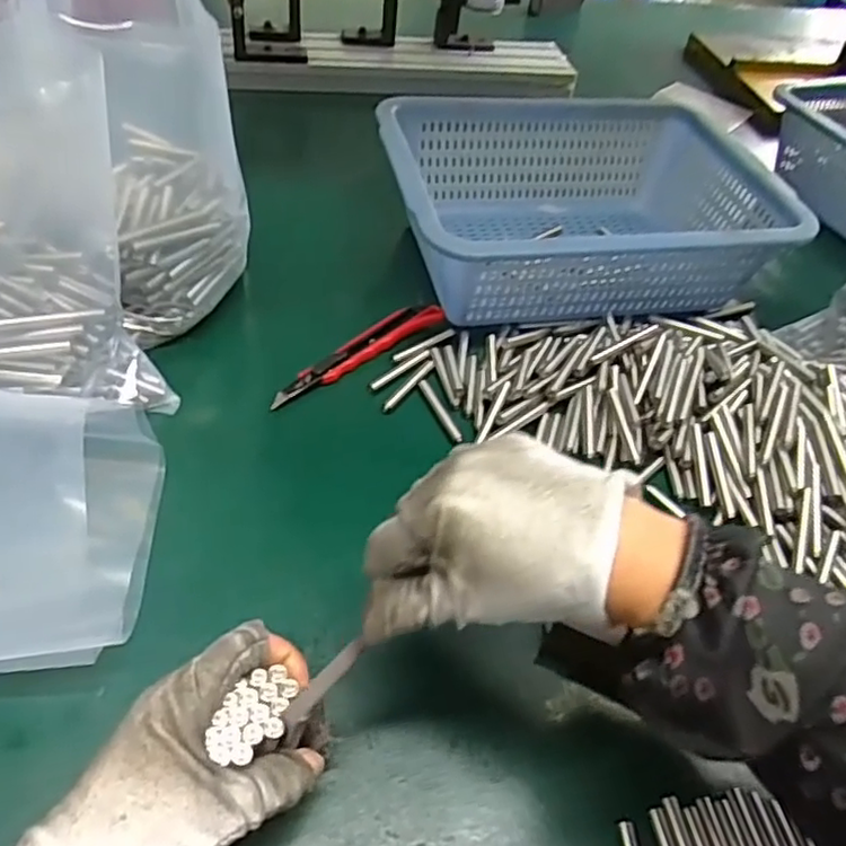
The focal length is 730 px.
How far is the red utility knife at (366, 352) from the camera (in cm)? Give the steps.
Edges: (271, 403), (440, 307)
Real size parallel to the image plane ≈ 14.1 cm
Apparent size = √((440 − 271)² + (403 − 307)²) = 194 px
Distance = focal length × real size / apparent size = 730 × 14.1 / 194 = 53.1 cm
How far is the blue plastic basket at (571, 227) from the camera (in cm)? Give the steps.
Edges: (408, 221), (819, 221)
Real size parallel to the image plane ≈ 34.2 cm
Apparent size = 819 − 408 = 411 px
Distance = focal length × real size / apparent size = 730 × 34.2 / 411 = 60.7 cm
